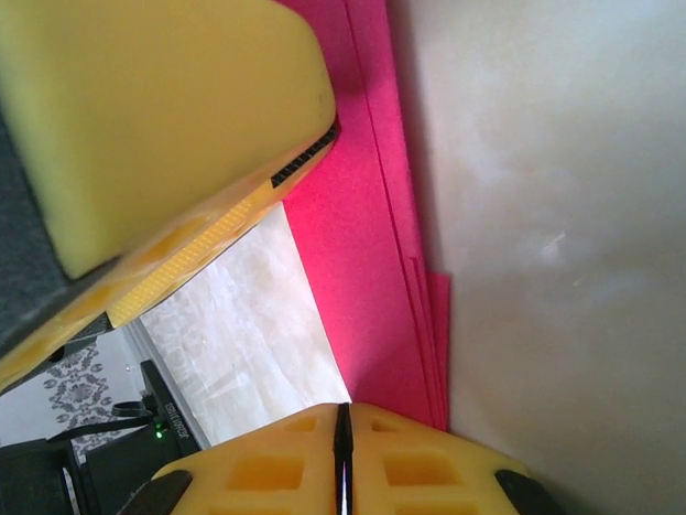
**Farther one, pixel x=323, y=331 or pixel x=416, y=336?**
Pixel x=323, y=331.

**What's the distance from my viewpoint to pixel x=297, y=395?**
13.1 cm.

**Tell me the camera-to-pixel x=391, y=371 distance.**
8.1 cm.

